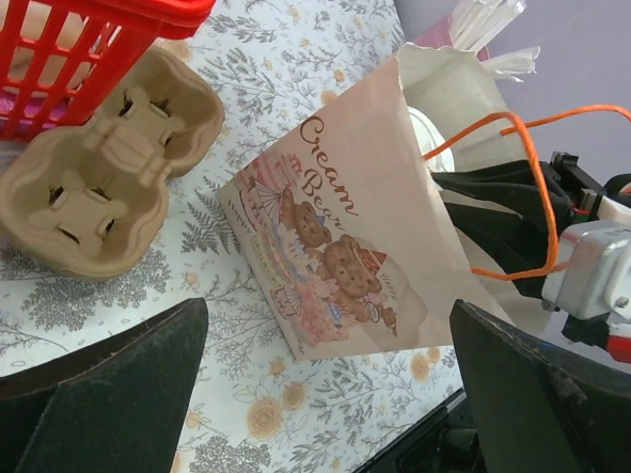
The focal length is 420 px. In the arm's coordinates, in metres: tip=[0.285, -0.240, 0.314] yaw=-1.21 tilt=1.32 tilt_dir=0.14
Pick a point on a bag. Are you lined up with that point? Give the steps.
Bag: pixel (337, 216)
Spot straight below the gripper: (109, 368)
Offset right in the picture ≈ 0.106 m
Offset up in the picture ≈ 0.115 m
Picture right, in the arm's axes = (cos(yaw), sin(yaw)) = (cos(-1.21), sin(-1.21)) = (0.353, -0.936)
Picture up, in the arm's axes = (-sin(yaw), cos(yaw)) = (0.936, 0.353)
Move = offset right * picture right + offset up * picture up = 0.106 * (0.353, -0.936) + 0.115 * (0.936, 0.353) = (0.145, -0.059) m
New position = tip + move = (0.285, -0.240) + (0.145, -0.059) = (0.430, -0.299) m
Length of the move = sqrt(0.145^2 + (-0.059)^2) = 0.157 m
Lined up (within 0.02 m)? 0.157 >= 0.02, so no
